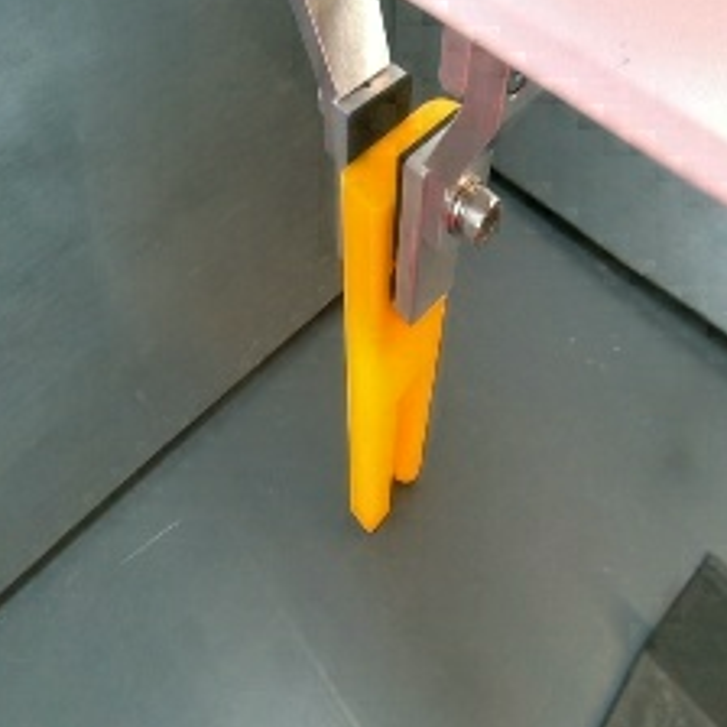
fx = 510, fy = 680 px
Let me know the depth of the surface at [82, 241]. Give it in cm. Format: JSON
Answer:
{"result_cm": 24.2}
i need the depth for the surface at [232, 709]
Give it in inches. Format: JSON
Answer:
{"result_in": 8.3}
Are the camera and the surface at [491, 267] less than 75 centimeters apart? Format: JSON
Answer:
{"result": true}
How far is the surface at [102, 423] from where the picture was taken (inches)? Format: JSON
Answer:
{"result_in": 9.8}
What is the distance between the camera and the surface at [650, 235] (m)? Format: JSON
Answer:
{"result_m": 0.306}
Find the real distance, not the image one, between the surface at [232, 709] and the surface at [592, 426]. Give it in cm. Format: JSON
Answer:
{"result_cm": 20.4}
